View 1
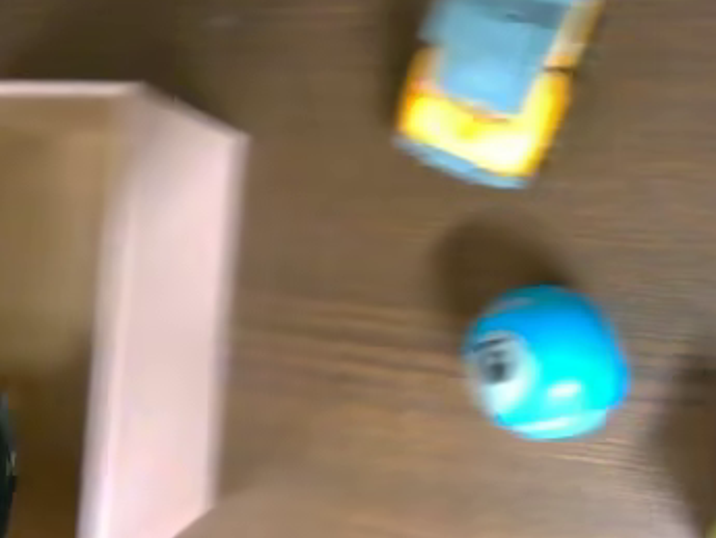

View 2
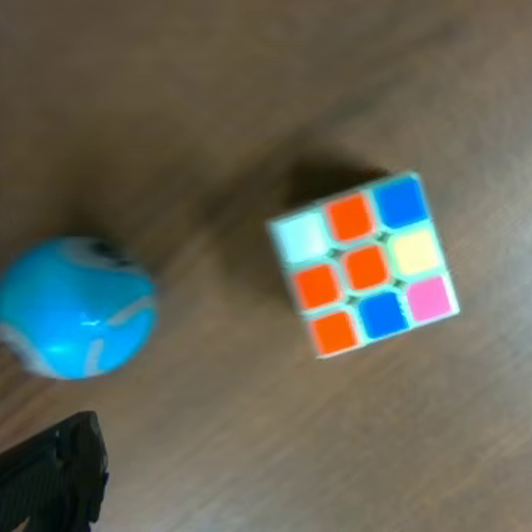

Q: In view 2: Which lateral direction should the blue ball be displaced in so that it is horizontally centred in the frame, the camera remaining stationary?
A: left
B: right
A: B
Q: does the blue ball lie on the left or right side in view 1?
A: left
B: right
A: B
